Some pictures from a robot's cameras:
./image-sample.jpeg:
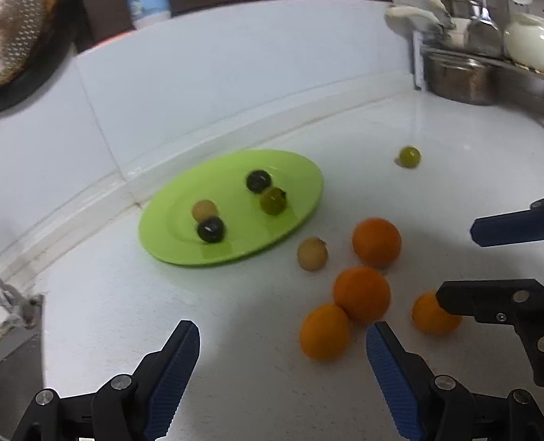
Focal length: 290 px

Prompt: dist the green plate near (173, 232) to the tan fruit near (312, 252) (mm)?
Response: 163 millimeters

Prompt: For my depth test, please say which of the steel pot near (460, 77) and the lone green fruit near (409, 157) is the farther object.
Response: the steel pot

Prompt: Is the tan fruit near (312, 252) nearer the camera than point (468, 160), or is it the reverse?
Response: the tan fruit near (312, 252)

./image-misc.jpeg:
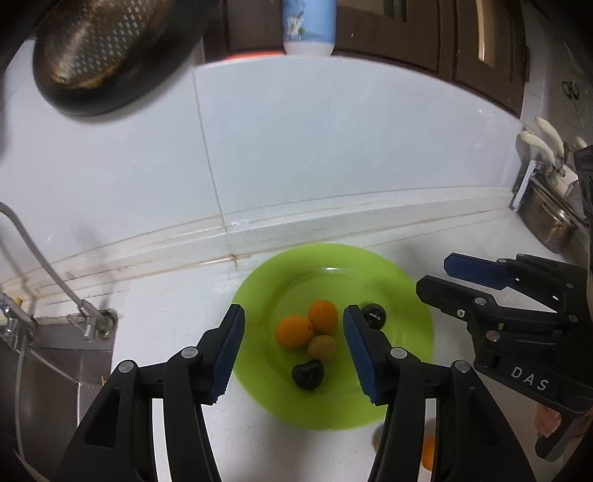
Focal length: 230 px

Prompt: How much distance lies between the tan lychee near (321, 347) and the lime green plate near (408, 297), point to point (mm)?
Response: 120 millimeters

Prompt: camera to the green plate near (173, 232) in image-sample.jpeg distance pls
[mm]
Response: 306 millimeters

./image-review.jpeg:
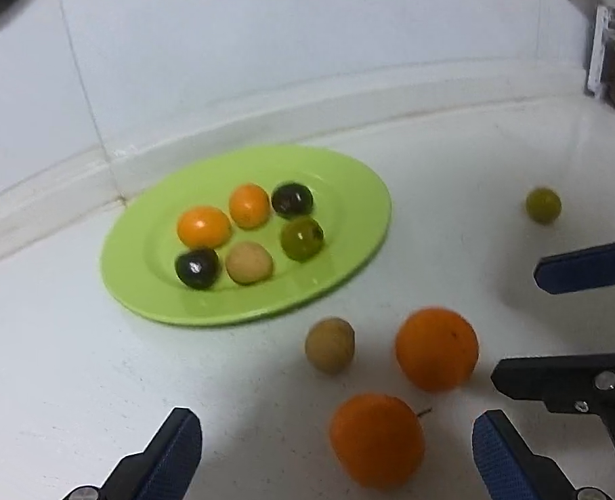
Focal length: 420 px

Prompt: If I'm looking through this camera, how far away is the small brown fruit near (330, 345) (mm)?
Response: 196 millimeters

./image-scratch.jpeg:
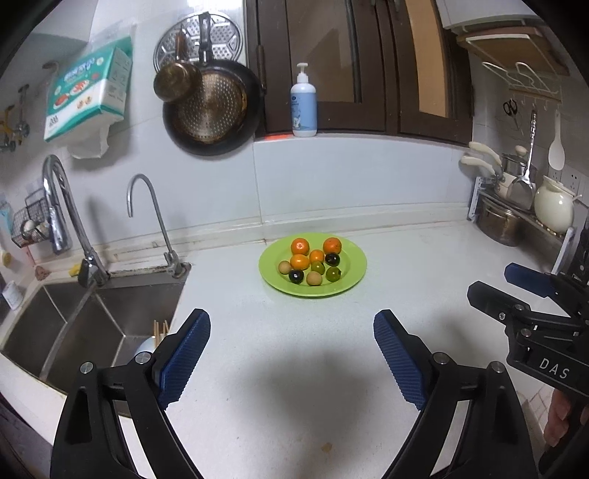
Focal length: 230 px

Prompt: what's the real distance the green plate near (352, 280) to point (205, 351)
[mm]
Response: 276 millimeters

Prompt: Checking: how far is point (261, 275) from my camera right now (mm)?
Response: 457 millimeters

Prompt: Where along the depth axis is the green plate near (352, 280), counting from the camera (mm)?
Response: 398 millimeters

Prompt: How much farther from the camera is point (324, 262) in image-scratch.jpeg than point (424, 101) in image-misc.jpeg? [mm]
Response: 251 millimeters

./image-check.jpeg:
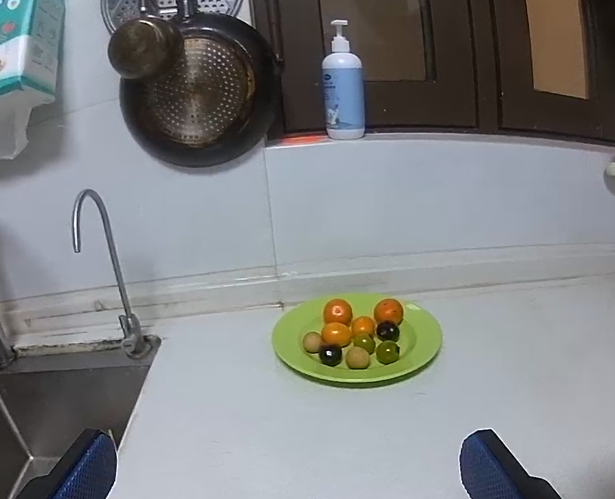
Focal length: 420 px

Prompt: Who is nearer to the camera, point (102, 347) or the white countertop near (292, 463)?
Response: the white countertop near (292, 463)

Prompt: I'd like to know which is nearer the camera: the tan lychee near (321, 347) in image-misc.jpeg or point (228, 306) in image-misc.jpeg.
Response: the tan lychee near (321, 347) in image-misc.jpeg

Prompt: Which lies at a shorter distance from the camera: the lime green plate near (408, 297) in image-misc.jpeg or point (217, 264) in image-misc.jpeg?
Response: the lime green plate near (408, 297) in image-misc.jpeg

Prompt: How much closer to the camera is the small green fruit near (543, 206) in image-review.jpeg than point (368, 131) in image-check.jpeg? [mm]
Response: 384 millimeters

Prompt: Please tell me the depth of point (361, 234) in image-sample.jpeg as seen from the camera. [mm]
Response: 214 millimeters

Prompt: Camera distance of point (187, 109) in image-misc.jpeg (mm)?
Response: 178 millimeters

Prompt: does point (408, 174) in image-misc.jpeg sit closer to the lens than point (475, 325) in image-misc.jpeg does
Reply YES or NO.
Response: NO

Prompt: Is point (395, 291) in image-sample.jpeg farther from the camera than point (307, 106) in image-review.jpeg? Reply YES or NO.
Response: NO

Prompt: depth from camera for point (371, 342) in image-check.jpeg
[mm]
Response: 498 millimeters

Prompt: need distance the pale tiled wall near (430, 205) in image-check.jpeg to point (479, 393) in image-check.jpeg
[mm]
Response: 321 millimeters

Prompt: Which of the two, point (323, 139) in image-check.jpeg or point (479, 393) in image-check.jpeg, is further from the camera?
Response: point (323, 139) in image-check.jpeg

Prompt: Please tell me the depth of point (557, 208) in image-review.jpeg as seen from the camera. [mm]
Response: 276 millimeters

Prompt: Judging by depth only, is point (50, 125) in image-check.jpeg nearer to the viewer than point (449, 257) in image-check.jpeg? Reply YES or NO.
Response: YES

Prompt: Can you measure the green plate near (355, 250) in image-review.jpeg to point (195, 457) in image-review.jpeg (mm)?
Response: 177 millimeters

